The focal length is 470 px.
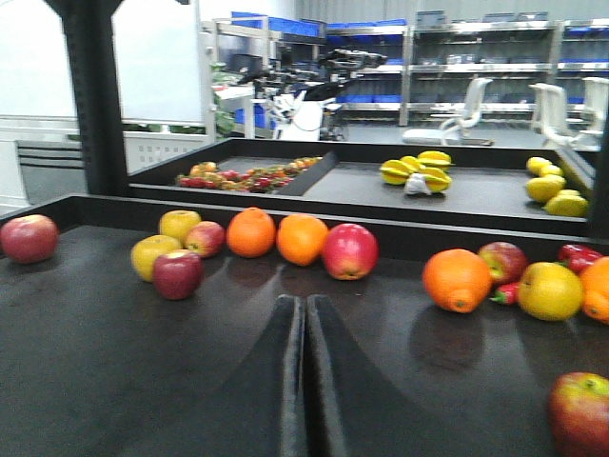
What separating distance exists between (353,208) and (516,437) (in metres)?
0.588

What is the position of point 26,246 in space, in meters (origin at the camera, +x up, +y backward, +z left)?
(-0.057, -0.862, 0.503)

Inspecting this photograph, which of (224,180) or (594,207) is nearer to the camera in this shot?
(594,207)

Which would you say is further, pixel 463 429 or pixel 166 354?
pixel 166 354

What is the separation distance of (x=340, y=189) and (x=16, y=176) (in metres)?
1.683

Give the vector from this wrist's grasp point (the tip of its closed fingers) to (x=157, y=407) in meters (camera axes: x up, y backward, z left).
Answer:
(-0.182, -0.400, 0.160)

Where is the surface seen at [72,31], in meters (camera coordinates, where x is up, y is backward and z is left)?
(0.394, -1.020, 0.497)

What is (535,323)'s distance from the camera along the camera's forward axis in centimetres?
67.7

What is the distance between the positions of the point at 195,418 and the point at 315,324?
3.7cm

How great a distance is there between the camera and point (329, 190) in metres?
1.364

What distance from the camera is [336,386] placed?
0.076 metres

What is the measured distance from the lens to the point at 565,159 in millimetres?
1357

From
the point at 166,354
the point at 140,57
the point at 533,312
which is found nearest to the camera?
the point at 166,354

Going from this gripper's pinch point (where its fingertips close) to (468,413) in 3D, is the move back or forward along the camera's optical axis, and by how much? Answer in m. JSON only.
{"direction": "forward", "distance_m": 0.385}

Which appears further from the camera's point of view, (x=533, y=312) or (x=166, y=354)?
(x=533, y=312)

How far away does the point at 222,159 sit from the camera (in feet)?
5.785

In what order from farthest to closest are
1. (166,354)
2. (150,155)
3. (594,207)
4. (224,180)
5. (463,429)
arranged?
(150,155)
(224,180)
(594,207)
(166,354)
(463,429)

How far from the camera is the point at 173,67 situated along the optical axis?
171.0cm

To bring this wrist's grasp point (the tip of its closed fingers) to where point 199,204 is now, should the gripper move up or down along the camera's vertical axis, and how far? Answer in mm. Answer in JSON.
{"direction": "up", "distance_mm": 53}

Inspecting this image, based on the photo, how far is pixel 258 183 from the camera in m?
1.363

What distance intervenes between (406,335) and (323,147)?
46.06 inches

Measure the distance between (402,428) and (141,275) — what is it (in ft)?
2.629

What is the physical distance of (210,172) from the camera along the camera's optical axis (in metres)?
1.460

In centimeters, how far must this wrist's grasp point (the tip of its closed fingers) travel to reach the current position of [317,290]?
66.7

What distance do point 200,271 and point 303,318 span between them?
0.677 m

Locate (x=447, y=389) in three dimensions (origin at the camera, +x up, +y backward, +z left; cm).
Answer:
(-20.0, -54.2, -16.4)

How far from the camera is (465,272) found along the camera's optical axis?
0.679 metres
